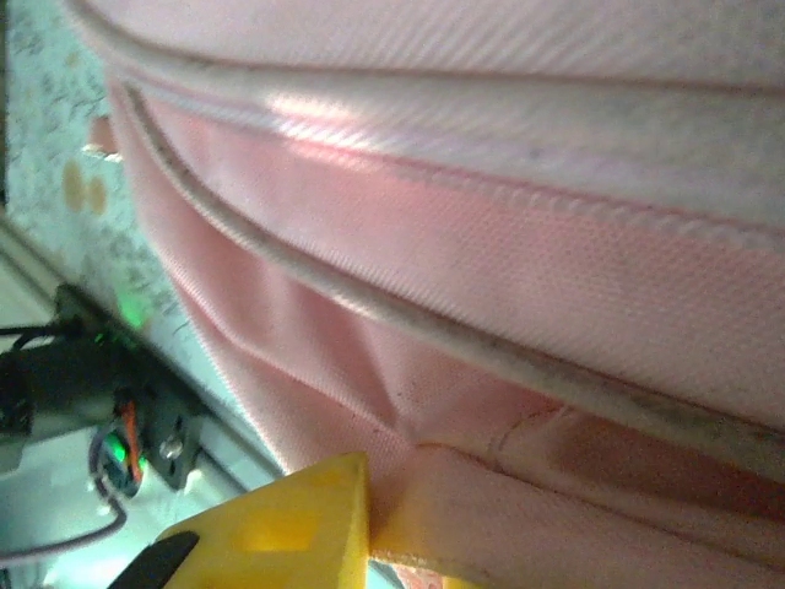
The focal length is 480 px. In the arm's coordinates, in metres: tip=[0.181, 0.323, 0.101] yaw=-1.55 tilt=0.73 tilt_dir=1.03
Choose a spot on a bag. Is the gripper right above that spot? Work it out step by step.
Bag: at (590, 423)
Where the gripper would land: (464, 437)
Offset right in the image ≈ 0.028 m
Offset up in the image ≈ 0.007 m
Image right, in the arm's axes = (cos(yaw), sin(yaw)) = (cos(-1.55), sin(-1.55)) = (0.021, -1.000)
Image up, in the arm's axes = (-sin(yaw), cos(yaw)) = (1.000, 0.021)
Move = offset right * image right + offset up * image up = 0.028 * (0.021, -1.000) + 0.007 * (1.000, 0.021) = (0.008, -0.028) m
Target = tip + move = (0.181, 0.323) + (0.008, -0.028) = (0.189, 0.295) m
Distance to move = sqrt(0.008^2 + (-0.028)^2) = 0.029 m
Lined up (within 0.02 m)? 0.029 >= 0.02, so no
